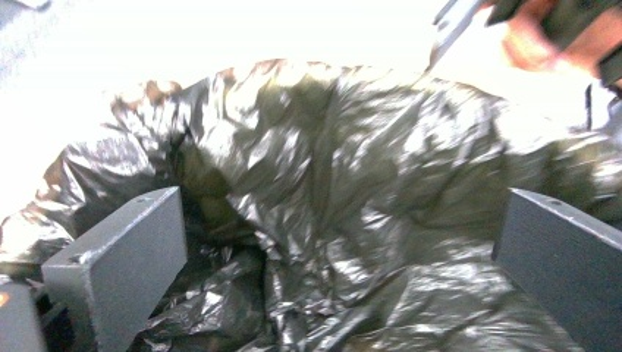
depth reading for the point at (317, 31) - 40.8 centimeters
range delta the point at (361, 21) minus the point at (566, 251) - 35.1 centimeters
the point at (509, 211) distance from viewpoint - 8.3 centimeters
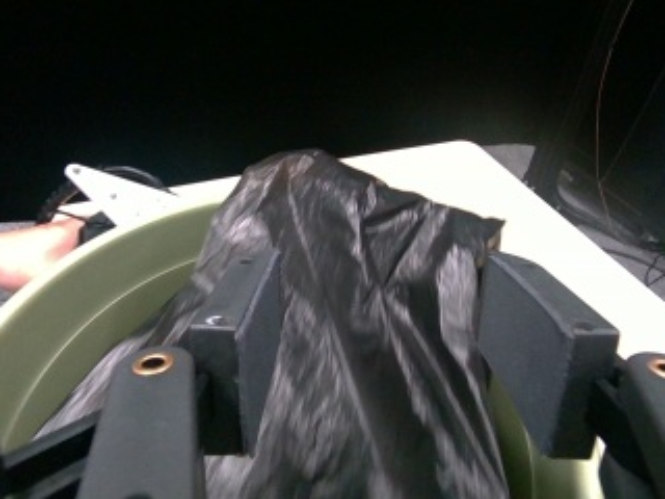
depth reading for the point at (55, 117) - 109.5 centimeters
the point at (574, 115) distance from viewpoint - 143.3 centimeters
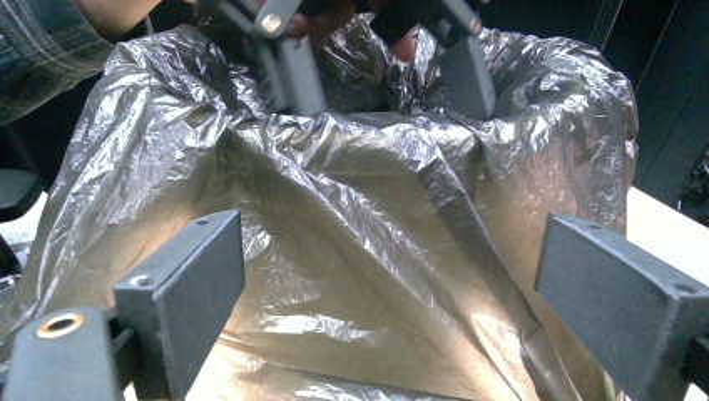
depth reading for the point at (614, 353) - 7.2 centimeters
the point at (644, 39) distance from viewpoint - 122.4 centimeters
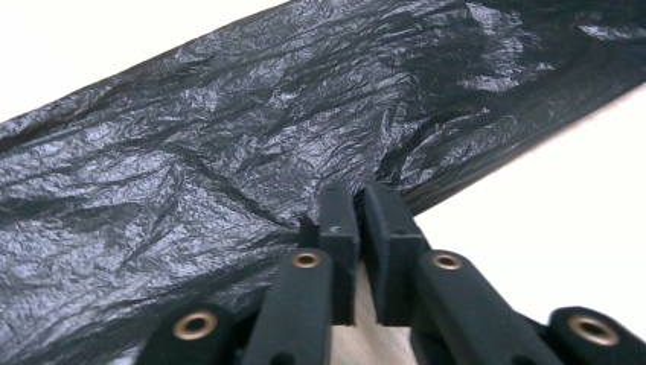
depth reading for the point at (273, 183) - 11.4 centimeters
the point at (290, 213) distance from viewpoint - 10.6 centimeters
